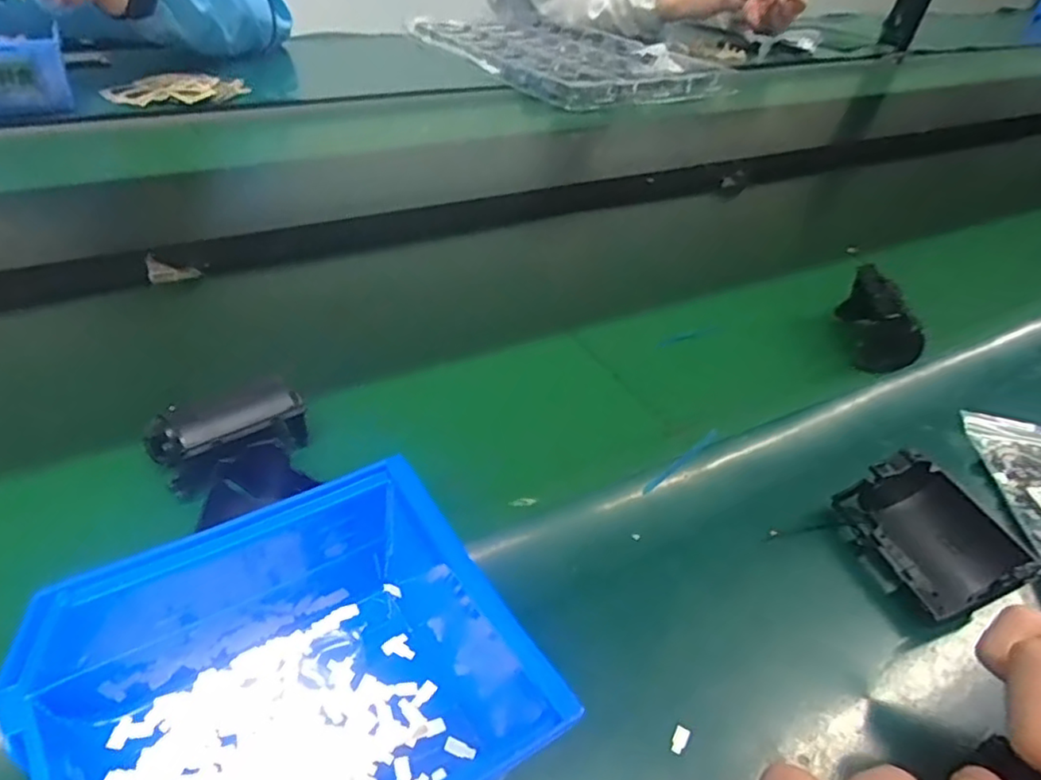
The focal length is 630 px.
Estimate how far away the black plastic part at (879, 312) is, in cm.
44.2
